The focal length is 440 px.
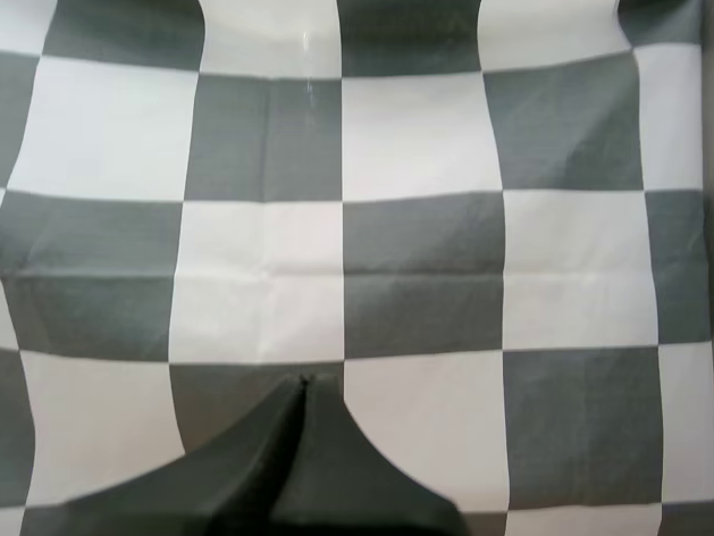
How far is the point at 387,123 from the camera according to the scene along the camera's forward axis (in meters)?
0.46

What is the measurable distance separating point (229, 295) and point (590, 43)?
470 mm

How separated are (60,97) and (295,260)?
293 millimetres

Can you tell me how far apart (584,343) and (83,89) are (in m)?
0.56

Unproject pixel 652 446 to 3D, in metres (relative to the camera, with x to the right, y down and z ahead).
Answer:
(0.286, 0.174, 0.419)

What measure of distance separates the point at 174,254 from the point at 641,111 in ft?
1.62

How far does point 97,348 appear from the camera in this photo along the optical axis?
39.3cm

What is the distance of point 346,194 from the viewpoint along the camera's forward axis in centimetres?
43.1

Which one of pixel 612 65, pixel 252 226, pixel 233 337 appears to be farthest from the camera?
pixel 612 65

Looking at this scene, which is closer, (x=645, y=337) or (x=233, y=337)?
(x=233, y=337)

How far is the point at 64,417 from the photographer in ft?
1.35

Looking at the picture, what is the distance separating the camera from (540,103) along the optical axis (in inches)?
18.07

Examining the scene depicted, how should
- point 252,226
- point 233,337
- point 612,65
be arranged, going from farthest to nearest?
point 612,65 → point 252,226 → point 233,337

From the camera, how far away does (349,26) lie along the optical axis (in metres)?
0.49

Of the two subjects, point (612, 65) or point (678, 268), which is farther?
point (612, 65)

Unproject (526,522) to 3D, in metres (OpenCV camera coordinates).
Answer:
(0.164, 0.247, 0.419)

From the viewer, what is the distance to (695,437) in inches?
16.67

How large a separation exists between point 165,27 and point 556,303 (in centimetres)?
50.8

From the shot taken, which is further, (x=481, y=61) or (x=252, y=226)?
(x=481, y=61)

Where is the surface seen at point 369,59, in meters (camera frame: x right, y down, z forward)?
(0.014, -0.233, 0.492)

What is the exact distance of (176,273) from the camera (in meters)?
0.40

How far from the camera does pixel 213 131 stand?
0.45 m

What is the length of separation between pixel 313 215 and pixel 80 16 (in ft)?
1.11
